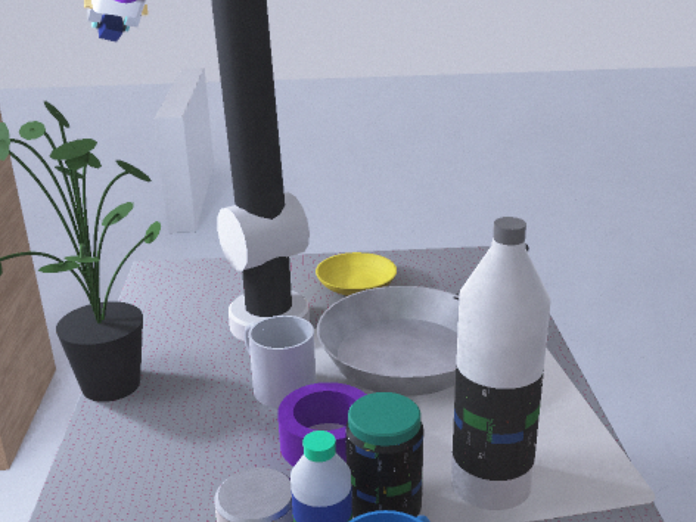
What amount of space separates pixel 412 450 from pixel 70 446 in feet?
1.42

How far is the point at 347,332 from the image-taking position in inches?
46.44

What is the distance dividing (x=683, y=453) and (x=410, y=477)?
1.39m

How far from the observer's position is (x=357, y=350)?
3.747 feet

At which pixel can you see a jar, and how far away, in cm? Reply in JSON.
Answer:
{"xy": [385, 454], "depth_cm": 79.1}

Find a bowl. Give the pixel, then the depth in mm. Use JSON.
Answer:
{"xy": [356, 272], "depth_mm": 1355}

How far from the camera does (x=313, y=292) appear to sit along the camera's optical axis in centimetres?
130.7

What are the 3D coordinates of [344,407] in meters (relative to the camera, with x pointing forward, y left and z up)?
(0.985, 0.004, -0.177)

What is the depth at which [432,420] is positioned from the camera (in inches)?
39.44

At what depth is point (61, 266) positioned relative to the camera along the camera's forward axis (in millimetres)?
930

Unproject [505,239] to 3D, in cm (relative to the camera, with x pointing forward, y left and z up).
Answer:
(75.7, -14.5, 1.9)

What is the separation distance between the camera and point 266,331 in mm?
1065

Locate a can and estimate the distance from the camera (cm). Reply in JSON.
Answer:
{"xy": [254, 506], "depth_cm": 82.8}

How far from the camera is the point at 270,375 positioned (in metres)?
1.01

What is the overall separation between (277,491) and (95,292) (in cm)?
35.4

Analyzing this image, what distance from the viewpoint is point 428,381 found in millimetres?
1022
